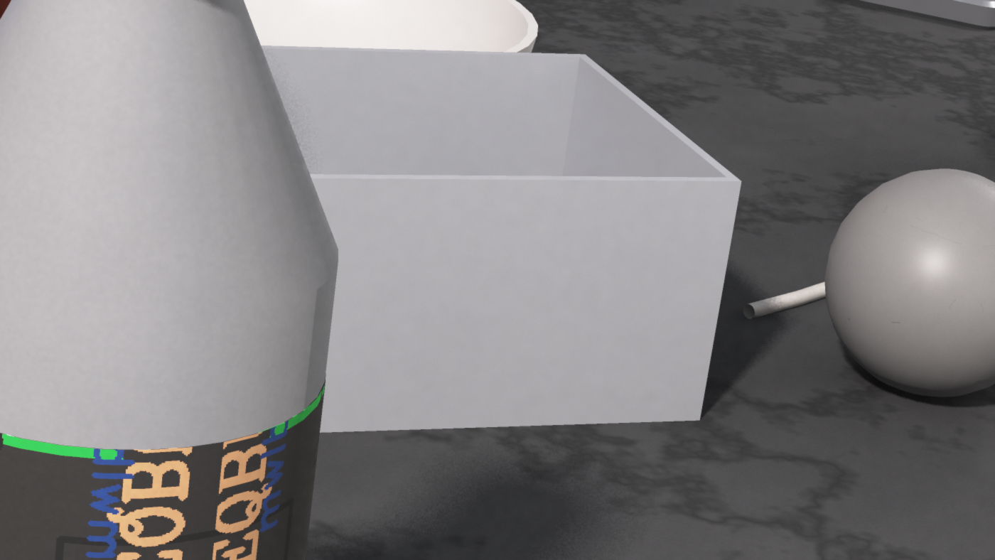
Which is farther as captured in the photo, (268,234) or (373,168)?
(373,168)

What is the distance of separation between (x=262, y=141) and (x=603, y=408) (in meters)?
0.275

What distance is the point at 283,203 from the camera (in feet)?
0.974

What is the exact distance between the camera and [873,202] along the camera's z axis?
23.21 inches

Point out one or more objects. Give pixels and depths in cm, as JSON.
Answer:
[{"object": "ball", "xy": [919, 283], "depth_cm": 57.2}]

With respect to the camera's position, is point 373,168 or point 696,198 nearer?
point 696,198

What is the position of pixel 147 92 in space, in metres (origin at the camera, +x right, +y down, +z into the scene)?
(-0.042, -0.022, 0.285)

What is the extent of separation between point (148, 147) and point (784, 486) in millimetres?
286

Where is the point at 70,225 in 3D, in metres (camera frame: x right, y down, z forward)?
(-0.050, -0.006, 0.283)

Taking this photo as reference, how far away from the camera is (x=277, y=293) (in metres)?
0.294

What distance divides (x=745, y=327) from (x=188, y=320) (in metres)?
0.361

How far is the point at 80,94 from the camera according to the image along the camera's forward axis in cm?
28.4

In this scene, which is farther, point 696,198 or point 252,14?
point 252,14

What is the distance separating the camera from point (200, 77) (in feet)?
0.946

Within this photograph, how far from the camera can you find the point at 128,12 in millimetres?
285

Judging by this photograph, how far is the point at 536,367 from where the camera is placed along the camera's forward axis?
550 mm

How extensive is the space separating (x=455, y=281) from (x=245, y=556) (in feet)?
0.768

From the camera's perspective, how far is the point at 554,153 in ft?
2.099
